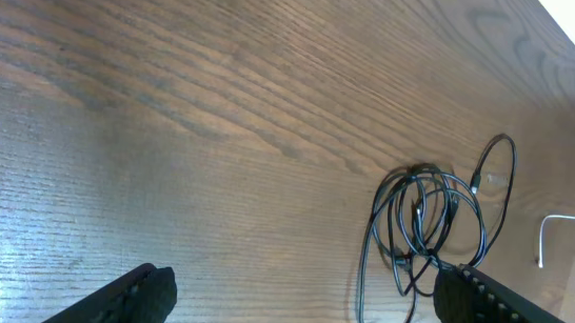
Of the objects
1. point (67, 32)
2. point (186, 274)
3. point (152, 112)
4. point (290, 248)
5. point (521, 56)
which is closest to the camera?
point (67, 32)

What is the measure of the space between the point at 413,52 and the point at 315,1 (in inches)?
5.85

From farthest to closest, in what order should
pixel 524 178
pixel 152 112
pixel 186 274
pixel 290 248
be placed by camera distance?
pixel 524 178
pixel 290 248
pixel 186 274
pixel 152 112

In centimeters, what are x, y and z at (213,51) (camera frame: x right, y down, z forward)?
(-5.9, -8.9, 27.9)

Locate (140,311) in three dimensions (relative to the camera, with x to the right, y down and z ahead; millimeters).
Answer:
(-36, 37, 87)

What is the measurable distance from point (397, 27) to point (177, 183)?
29.0 centimetres

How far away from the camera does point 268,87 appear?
309 millimetres

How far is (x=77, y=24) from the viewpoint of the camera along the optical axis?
0.231 m

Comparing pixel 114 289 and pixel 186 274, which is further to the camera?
pixel 186 274

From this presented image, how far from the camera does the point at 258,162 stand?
0.315 meters

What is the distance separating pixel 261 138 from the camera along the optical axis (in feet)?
1.029

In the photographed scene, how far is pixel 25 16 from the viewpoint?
21.8cm

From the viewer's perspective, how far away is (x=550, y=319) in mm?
62

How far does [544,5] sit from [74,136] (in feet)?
2.312

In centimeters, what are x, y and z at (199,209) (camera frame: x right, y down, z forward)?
(-7.4, 4.1, 29.3)

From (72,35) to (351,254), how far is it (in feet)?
1.089

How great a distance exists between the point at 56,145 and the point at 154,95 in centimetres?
7.2

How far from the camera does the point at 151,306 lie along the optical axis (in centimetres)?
9.2

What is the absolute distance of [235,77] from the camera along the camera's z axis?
0.292 meters

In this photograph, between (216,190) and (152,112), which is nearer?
(152,112)

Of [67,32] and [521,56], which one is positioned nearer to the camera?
[67,32]

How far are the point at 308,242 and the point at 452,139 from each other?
0.867 feet

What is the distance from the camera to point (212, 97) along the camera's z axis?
0.284 meters
